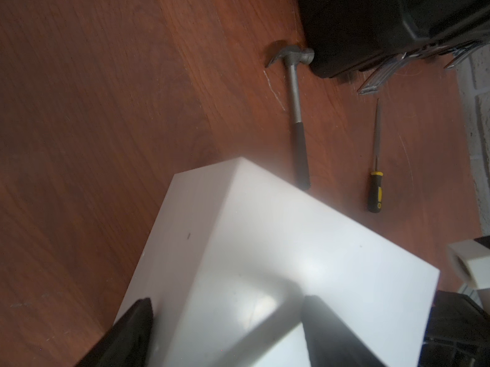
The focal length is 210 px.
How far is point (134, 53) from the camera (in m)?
0.19
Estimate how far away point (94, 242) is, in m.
0.18
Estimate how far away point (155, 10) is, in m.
0.20
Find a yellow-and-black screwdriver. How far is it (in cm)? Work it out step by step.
Location: (375, 192)
Edge pixels: (374, 212), (379, 105)
Apparent size = √((379 − 374)² + (212 − 105)²) = 107 px
Real size ≈ 16.0 cm
Depth = focal length × real size / apparent size = 210 × 16.0 / 107 = 31.4 cm
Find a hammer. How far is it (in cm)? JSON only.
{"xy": [292, 54], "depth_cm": 25.3}
